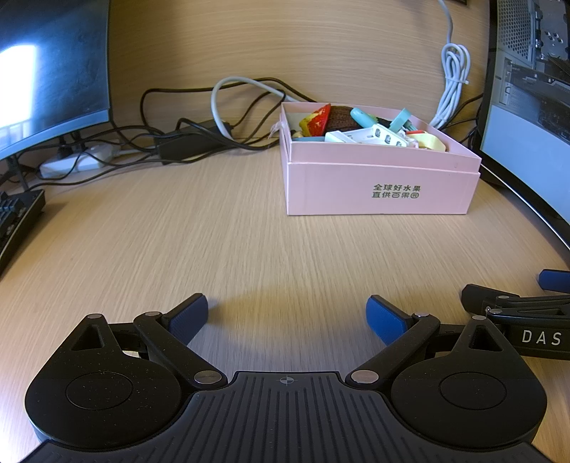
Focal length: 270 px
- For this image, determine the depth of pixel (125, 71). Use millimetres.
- It's roughly 340 mm from the lens.
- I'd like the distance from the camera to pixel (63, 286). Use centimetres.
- Estimated at 16.8 cm.
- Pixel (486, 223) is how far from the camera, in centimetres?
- About 25.0 cm.
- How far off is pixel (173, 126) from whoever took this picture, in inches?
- Looks like 16.3 in.
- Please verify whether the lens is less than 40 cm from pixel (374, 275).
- Yep
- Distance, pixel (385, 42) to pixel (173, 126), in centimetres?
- ~39.5 cm
